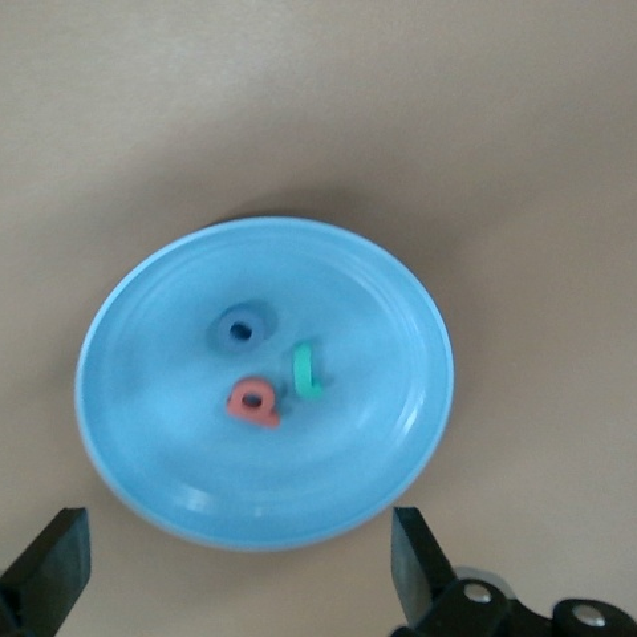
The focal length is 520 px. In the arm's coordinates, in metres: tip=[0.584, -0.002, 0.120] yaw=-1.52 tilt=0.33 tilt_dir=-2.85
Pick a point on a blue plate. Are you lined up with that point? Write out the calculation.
Blue plate: at (215, 311)
Going straight down, the gripper lands at: (235, 352)
Gap right in the picture ≈ -0.009 m
Gap up in the picture ≈ 0.022 m
Picture right, in the arm's axes = (cos(yaw), sin(yaw)) = (cos(-1.52), sin(-1.52)) = (0.051, -0.999)
Picture up, in the arm's axes = (-sin(yaw), cos(yaw)) = (0.999, 0.051)
Move = gap right × picture right + gap up × picture up = -0.009 × (0.051, -0.999) + 0.022 × (0.999, 0.051) = (0.022, 0.010) m
New position = tip + move = (0.584, -0.002) + (0.022, 0.010) = (0.606, 0.008) m
Length of the move = √(0.022² + 0.010²) = 0.024 m
Lined up (within 0.02 m)? 0.024 ≥ 0.02, so no
